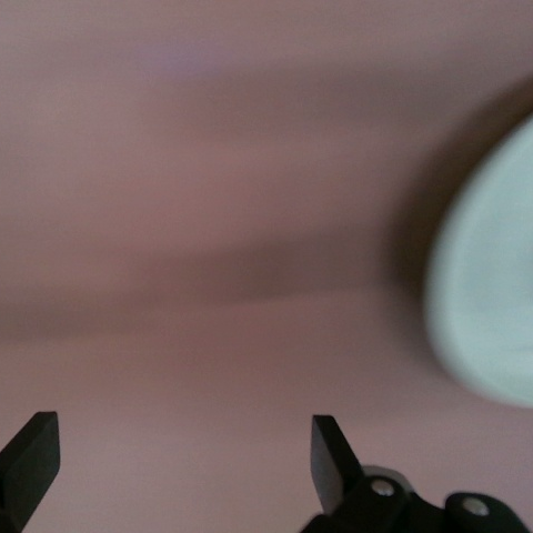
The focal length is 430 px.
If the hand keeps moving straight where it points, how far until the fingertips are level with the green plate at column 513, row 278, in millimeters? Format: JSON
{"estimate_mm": 106}
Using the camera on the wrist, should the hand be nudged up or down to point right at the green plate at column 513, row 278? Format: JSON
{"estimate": "up"}
